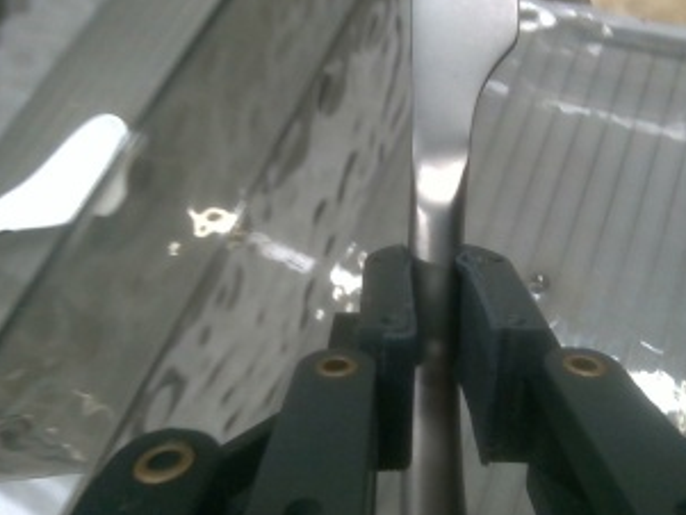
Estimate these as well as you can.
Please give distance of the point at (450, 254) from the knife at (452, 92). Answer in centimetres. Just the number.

2.7

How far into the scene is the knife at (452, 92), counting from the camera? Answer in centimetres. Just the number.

7.9

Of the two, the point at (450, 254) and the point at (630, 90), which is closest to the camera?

point at (450, 254)

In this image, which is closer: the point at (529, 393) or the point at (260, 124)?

point at (529, 393)

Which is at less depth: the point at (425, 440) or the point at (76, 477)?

point at (425, 440)

